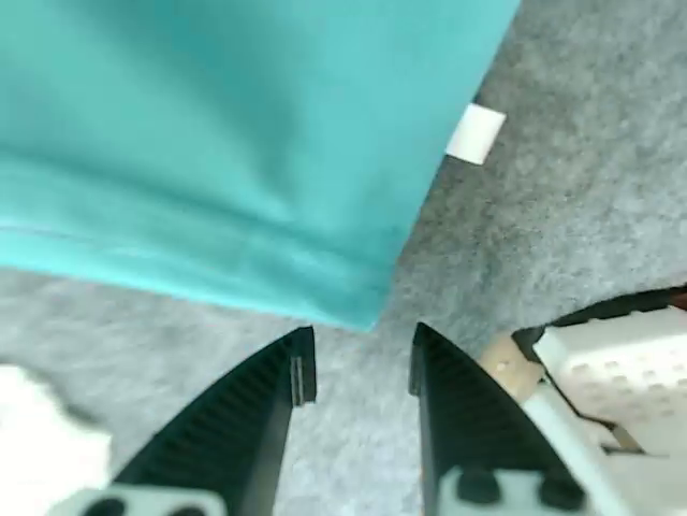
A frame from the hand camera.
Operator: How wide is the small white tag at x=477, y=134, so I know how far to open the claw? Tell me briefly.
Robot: Looks like 0.011 m.
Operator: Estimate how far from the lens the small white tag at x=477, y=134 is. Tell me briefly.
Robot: It's about 0.131 m away.
